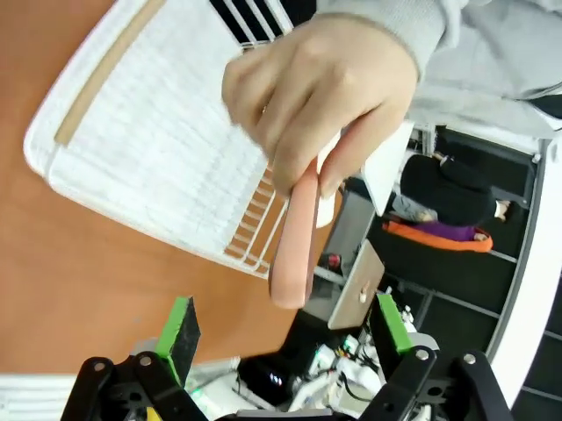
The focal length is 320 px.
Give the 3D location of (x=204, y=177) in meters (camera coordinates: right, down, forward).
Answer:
(-0.127, -0.064, 0.521)

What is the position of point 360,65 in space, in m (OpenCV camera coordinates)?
(0.047, -0.087, 0.167)

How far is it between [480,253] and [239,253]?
14.243ft

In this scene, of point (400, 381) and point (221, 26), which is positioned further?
point (221, 26)

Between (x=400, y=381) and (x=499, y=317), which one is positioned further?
(x=499, y=317)

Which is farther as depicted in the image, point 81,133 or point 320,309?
point 320,309

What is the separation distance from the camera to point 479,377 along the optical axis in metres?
0.09

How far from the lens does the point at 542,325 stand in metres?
3.04

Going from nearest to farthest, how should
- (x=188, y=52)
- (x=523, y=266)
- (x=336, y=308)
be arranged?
(x=188, y=52) → (x=336, y=308) → (x=523, y=266)

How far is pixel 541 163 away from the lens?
11.286ft

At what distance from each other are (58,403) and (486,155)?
5149mm

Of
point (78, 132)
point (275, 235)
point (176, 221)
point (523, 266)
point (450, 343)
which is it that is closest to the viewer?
point (78, 132)

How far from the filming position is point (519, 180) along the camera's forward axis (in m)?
3.67

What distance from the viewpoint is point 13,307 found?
285 millimetres

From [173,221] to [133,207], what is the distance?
8.5cm

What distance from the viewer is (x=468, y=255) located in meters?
3.95

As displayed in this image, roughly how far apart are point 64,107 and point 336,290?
97.55 inches

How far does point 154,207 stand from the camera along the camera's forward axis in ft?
1.48

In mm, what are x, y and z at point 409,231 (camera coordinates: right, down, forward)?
(1337, 170, 3104)

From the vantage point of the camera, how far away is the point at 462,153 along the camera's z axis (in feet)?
13.77

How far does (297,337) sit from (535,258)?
3.63 meters

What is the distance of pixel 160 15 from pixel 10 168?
27.1cm

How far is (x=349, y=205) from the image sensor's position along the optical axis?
3.37 metres
